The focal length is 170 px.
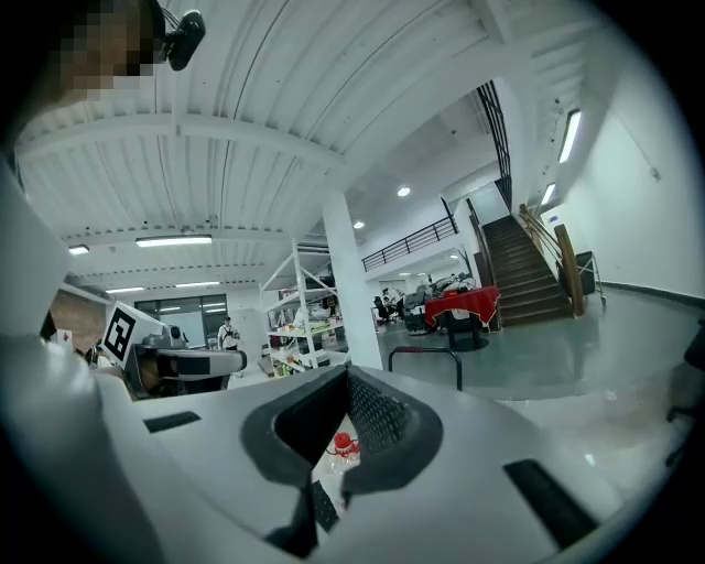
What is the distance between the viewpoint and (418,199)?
22.281ft

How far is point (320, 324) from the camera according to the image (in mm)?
1679

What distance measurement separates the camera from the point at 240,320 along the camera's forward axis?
16.913 feet

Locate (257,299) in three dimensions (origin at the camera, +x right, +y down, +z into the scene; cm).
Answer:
(-332.3, 48.2, 565.9)

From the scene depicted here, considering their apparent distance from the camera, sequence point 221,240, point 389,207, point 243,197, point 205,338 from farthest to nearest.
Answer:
point 389,207, point 205,338, point 221,240, point 243,197

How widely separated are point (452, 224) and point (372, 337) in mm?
6737

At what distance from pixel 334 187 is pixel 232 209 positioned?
5.112ft

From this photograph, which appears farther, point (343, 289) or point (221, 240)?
point (221, 240)

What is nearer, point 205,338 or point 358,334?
point 358,334

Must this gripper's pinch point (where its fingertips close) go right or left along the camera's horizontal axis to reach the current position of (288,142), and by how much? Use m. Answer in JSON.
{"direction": "left", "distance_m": 0.546}

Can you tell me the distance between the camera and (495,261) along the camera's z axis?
3.285 m

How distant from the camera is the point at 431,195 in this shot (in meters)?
6.331

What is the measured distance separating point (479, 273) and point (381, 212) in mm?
6192

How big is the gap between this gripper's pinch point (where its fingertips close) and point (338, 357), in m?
2.010

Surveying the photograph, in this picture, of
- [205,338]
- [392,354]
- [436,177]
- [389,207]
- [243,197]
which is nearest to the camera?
[392,354]

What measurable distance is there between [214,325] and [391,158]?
322.65 inches

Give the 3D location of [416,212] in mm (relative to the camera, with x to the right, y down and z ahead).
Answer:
(3280, -3520, 7217)

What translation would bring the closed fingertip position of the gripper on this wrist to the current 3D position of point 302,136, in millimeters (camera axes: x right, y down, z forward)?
(-449, -1555, 1197)

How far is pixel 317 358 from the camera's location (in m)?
1.621

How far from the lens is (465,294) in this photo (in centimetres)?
168.9

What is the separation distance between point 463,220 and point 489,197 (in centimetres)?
534.1

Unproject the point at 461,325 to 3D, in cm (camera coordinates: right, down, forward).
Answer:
(205.1, 72.0, 264.7)

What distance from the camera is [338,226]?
74.34 inches

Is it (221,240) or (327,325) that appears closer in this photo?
(327,325)

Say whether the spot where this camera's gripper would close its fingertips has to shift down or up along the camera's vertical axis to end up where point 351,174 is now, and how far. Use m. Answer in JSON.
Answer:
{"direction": "up", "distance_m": 1.350}

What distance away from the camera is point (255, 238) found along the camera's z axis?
273.9 centimetres

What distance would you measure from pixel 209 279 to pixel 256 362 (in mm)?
3042
